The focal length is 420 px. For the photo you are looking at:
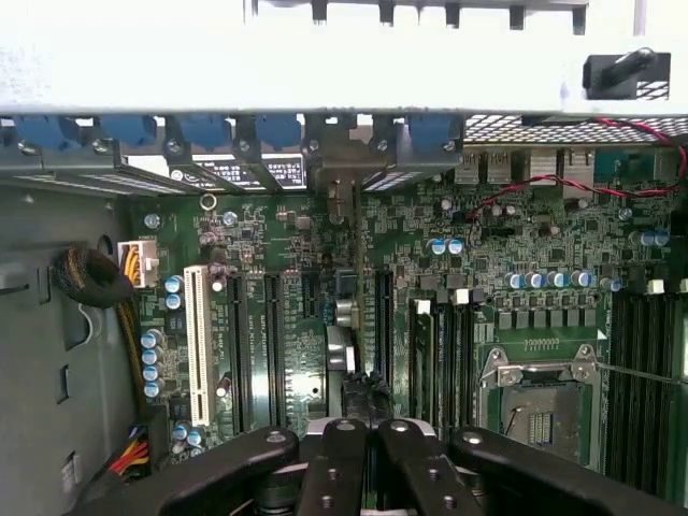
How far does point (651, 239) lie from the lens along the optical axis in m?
0.250

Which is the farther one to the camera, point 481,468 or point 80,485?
point 80,485

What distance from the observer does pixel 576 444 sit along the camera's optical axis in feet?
0.840

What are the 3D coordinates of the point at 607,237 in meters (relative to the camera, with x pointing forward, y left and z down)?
(0.248, -0.157, -0.015)

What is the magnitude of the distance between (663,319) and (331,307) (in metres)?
0.201

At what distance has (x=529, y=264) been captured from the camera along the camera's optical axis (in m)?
0.246

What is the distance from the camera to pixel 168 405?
0.235 m

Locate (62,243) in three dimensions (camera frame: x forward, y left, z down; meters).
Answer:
(0.175, 0.117, -0.008)

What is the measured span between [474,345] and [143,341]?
18.5cm

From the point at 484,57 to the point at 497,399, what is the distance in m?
0.215

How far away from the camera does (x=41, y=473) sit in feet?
0.523

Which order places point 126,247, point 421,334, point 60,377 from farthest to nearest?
point 421,334, point 126,247, point 60,377

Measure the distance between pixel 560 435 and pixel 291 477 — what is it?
22.7 cm

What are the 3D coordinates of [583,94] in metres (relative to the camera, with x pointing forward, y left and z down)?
(0.088, -0.051, -0.036)

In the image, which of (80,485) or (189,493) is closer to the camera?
(189,493)

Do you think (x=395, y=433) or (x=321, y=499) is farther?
(x=395, y=433)

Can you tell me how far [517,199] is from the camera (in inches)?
9.46

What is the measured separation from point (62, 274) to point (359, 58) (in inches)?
5.86

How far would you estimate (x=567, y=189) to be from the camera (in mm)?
215

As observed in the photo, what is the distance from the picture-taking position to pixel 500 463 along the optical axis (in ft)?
0.287

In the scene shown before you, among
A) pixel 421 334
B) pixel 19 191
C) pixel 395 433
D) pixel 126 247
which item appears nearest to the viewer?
pixel 395 433

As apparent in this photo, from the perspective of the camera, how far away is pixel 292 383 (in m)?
0.241
